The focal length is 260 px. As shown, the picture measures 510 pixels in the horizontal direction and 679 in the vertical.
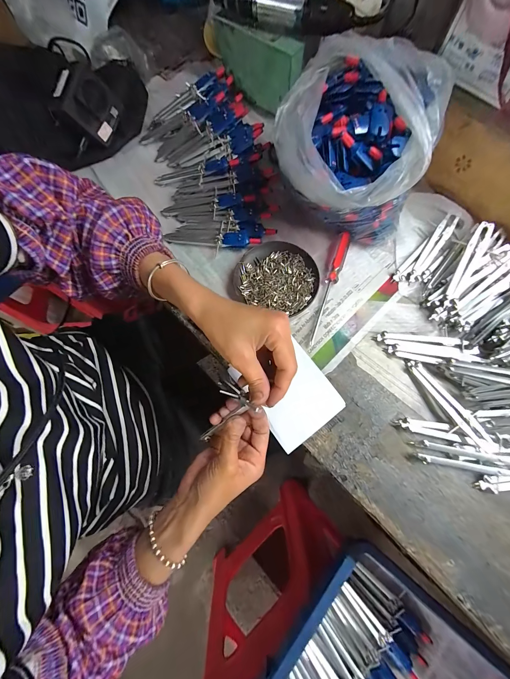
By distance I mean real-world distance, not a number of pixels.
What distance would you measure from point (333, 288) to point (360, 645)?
1.670ft

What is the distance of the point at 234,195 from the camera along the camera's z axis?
0.403 meters

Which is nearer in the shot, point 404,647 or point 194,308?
point 194,308

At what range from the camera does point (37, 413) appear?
0.754 feet

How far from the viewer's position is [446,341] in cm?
34.0

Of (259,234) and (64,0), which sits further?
(64,0)

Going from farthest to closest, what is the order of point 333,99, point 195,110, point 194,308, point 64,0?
point 64,0, point 195,110, point 333,99, point 194,308

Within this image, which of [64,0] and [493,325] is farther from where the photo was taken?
[64,0]

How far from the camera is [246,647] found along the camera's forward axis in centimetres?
42.7

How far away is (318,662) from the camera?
1.180ft

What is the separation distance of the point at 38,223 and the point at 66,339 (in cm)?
20.8

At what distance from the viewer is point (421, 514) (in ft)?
0.955

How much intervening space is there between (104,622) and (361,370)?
1.219 feet

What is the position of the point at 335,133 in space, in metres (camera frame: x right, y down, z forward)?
(0.091, -0.233, 0.293)

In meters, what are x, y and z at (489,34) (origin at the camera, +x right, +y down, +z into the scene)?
(0.248, -0.323, 0.274)

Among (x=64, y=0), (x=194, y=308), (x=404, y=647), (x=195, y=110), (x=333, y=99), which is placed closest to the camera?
(x=194, y=308)

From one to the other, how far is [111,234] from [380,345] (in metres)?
0.345

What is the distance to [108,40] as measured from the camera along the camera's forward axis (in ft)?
1.622

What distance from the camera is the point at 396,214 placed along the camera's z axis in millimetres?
354

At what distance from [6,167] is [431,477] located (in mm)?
524

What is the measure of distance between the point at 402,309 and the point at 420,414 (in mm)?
141

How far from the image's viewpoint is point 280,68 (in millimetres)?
410

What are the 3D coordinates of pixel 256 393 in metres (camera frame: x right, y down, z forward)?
(0.002, 0.052, 0.246)
